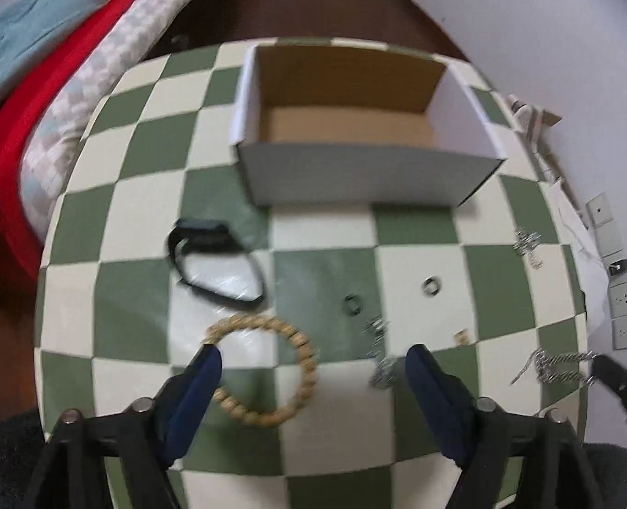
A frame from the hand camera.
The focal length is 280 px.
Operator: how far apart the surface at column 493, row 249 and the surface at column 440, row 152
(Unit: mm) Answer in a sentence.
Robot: Going straight from the surface at column 493, row 249 to the surface at column 440, row 152 covers 114mm.
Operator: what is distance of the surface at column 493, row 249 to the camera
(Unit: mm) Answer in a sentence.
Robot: Along the camera's viewing axis, the surface at column 493, row 249 is 210mm out.
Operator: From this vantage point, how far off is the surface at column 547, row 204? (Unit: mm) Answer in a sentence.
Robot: The range from the camera to the surface at column 547, row 204 is 237mm.
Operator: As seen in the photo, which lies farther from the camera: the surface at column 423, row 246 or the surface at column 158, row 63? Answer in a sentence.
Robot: Comparing how far the surface at column 423, row 246 and the surface at column 158, row 63 are from the camera, the farther is the surface at column 158, row 63.
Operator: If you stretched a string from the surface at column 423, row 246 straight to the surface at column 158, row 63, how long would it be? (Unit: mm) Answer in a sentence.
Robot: The distance from the surface at column 423, row 246 to the surface at column 158, row 63 is 405mm.
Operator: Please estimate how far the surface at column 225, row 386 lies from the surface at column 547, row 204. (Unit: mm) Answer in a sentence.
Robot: The surface at column 547, row 204 lies at a distance from the surface at column 225, row 386 of about 366mm.
